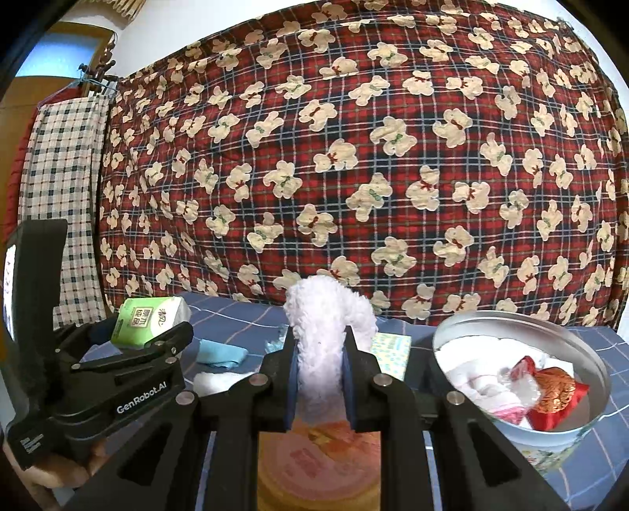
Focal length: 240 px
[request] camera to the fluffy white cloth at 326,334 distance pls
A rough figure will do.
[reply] 4 inches
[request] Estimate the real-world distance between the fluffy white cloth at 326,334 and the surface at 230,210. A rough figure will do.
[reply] 17 inches
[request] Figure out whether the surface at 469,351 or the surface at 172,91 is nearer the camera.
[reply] the surface at 469,351
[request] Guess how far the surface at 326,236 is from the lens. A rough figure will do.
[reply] 17 inches
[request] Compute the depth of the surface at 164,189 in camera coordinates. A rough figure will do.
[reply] 20 inches
